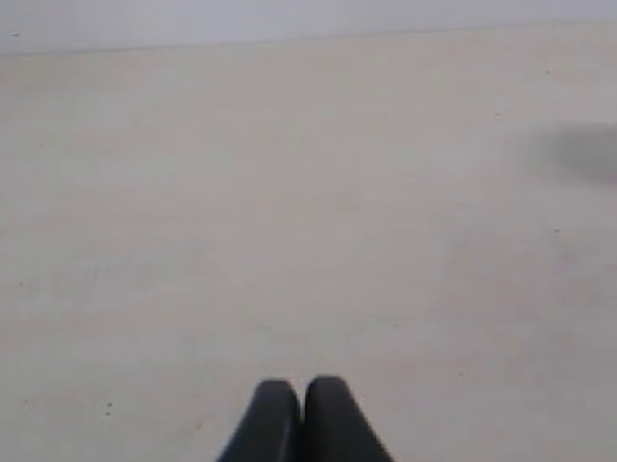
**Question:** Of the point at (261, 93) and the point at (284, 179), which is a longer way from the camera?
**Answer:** the point at (261, 93)

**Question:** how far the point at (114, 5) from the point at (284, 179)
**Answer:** 24.4 centimeters

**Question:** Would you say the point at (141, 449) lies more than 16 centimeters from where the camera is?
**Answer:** yes

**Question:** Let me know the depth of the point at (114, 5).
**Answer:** 63.2 centimeters

